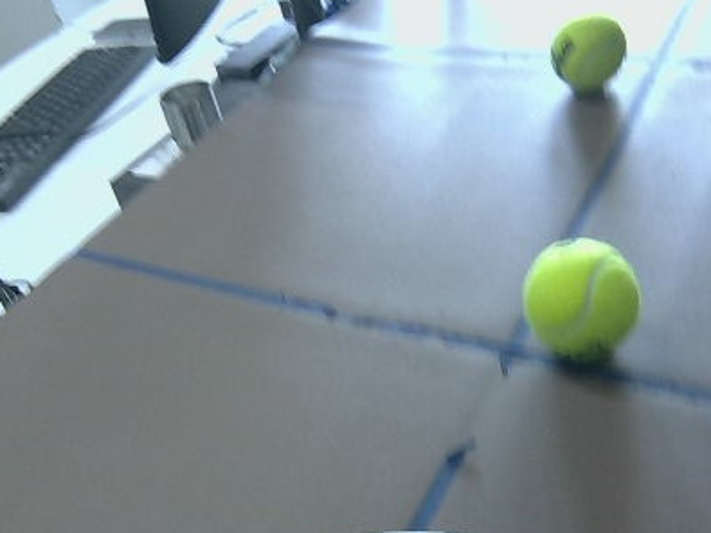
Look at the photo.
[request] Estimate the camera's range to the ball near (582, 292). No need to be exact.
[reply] 48 cm.
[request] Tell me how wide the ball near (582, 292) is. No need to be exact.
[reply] 7 cm.
